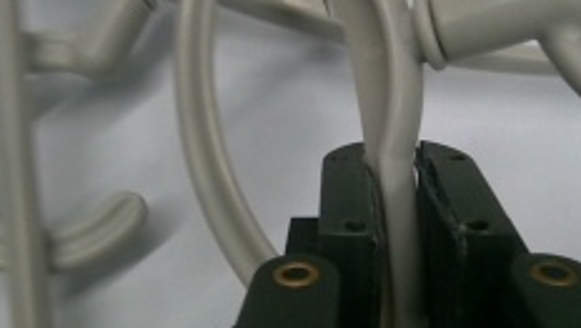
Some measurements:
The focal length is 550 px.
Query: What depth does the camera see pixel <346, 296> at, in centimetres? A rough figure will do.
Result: 8
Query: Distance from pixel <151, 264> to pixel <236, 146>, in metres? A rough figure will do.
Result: 0.04
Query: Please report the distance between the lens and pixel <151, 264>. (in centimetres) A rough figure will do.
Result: 15
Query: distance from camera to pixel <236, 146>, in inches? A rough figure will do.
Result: 6
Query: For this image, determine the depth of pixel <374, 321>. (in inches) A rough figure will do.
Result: 3
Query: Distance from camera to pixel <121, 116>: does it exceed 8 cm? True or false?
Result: true
